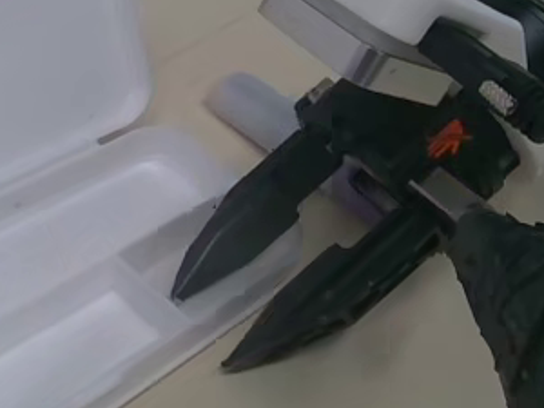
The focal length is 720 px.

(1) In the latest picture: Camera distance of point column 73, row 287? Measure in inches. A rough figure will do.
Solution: 9 inches
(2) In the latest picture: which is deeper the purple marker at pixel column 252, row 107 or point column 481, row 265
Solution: The purple marker at pixel column 252, row 107
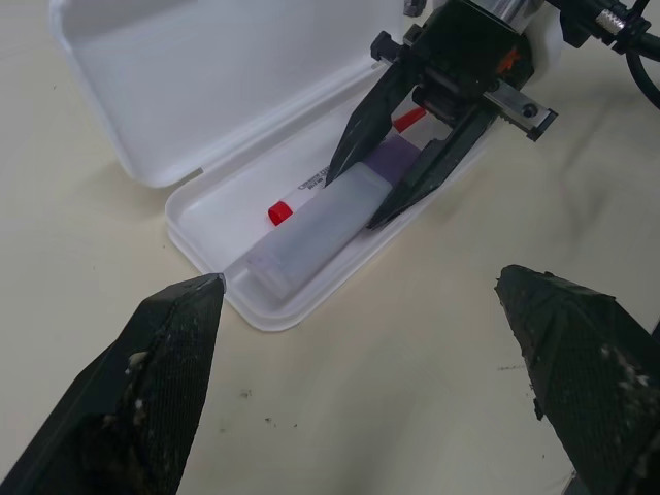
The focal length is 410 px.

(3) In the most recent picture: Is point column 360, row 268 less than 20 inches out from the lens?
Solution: Yes
